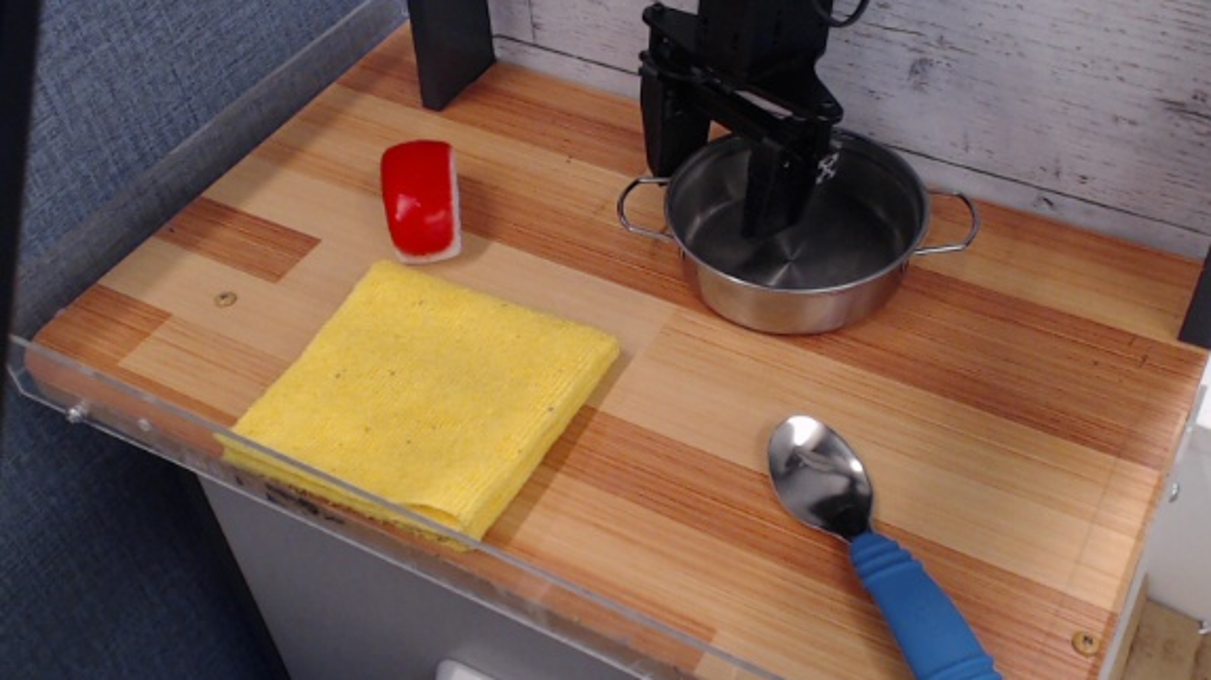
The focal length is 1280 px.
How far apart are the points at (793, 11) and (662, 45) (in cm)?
6.2
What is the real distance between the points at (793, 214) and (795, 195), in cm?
0.9
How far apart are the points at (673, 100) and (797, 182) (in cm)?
6.1
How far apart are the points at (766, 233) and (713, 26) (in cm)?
8.1
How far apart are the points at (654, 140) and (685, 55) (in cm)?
3.6
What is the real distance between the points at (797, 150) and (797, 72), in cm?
3.0
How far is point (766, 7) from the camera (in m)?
0.458
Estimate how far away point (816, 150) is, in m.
0.468
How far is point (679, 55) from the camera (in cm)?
50.9
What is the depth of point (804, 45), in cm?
48.4
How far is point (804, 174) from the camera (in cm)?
47.4
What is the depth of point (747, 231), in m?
0.501
